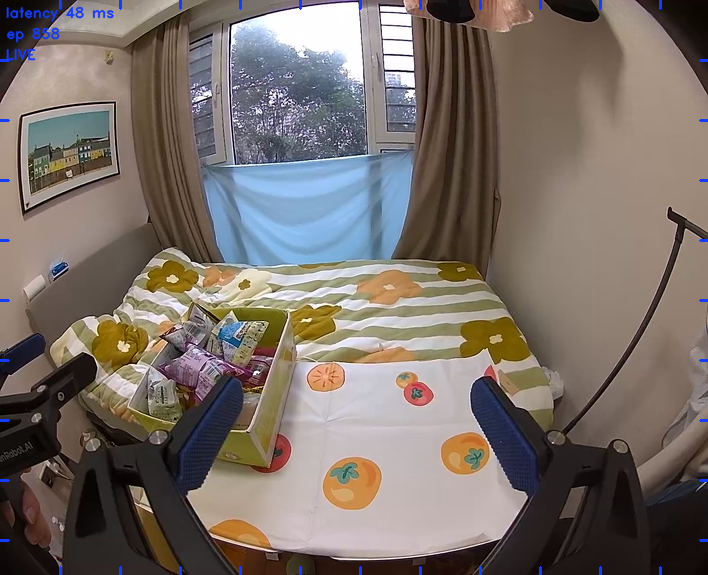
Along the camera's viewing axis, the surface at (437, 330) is 0.93 m out.
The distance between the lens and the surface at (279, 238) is 1.63 m.
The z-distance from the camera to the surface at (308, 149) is 1.37 m.
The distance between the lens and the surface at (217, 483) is 0.32 m.
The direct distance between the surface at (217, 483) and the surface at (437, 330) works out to 0.82 m.
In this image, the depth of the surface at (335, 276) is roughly 1.30 m.
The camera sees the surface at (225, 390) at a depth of 0.10 m.
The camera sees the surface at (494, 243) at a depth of 1.34 m.
